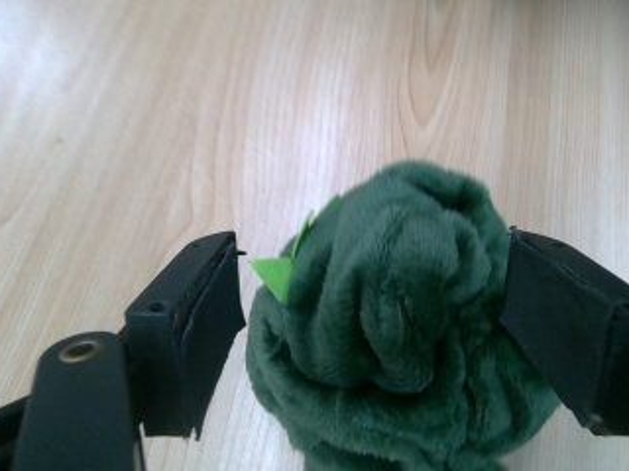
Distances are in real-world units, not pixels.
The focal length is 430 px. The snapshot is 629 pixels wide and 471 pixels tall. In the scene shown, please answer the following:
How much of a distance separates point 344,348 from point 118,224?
0.17m

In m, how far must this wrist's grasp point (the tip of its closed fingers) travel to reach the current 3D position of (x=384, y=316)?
0.02

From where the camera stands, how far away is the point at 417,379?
0.12 meters

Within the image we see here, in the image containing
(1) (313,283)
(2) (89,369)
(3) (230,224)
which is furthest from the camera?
(3) (230,224)

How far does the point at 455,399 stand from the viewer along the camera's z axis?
0.12 m

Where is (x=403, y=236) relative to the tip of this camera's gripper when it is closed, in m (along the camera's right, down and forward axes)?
(0.012, -0.007, 0.005)

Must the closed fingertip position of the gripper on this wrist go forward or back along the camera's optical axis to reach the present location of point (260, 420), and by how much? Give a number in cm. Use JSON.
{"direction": "forward", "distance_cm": 9.1}

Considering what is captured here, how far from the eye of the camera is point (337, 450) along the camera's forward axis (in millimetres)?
138

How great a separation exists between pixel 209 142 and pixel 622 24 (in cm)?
26.1

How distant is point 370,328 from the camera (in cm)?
12.0

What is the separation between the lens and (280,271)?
0.15m

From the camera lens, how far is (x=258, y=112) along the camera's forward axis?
0.26 metres

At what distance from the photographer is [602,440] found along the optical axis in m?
0.19

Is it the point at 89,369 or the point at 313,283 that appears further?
the point at 313,283

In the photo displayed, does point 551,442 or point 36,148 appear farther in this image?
point 36,148

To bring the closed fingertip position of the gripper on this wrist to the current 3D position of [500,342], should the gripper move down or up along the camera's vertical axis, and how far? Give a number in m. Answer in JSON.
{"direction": "down", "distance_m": 0.020}

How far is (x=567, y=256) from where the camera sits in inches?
3.30

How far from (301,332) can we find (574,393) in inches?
3.26

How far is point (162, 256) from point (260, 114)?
0.326ft

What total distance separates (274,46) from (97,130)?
120mm

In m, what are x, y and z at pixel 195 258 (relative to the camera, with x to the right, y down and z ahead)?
(-0.024, 0.005, 0.089)

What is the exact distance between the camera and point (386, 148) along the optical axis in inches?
9.50

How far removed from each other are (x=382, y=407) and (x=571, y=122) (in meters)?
0.20

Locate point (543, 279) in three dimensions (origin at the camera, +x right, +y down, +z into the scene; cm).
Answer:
(4.6, 0.9, 8.4)

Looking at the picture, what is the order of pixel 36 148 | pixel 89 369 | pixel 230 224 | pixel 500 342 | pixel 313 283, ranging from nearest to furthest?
1. pixel 89 369
2. pixel 500 342
3. pixel 313 283
4. pixel 230 224
5. pixel 36 148

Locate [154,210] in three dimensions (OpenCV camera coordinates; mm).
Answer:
(-90, -14, 242)

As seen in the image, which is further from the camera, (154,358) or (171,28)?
(171,28)
